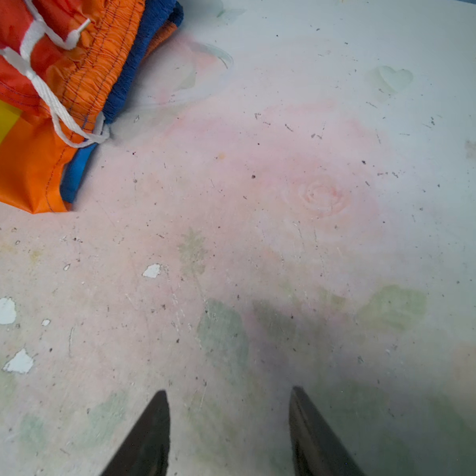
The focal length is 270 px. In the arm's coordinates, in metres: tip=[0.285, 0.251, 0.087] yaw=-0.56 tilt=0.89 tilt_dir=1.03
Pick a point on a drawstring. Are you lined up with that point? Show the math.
Drawstring: pixel (40, 28)
Where the gripper would land if it went straight down: (224, 390)
Error right in the picture ≈ -0.127 m
Error up in the picture ≈ 0.216 m
Picture right, in the arm's axes = (cos(yaw), sin(yaw)) = (cos(-0.56), sin(-0.56)) = (0.847, -0.531)
Picture up, in the arm's axes = (-sin(yaw), cos(yaw)) = (0.531, 0.847)
Move = error right · picture right + error up · picture up = -0.127 · (0.847, -0.531) + 0.216 · (0.531, 0.847) = (0.007, 0.250) m
Goal = tip + move = (0.285, 0.251) + (0.007, 0.250) = (0.292, 0.501) m
Length of the move = √(0.007² + 0.250²) = 0.250 m
Lined up (within 0.02 m)? 0.250 ≥ 0.02, so no
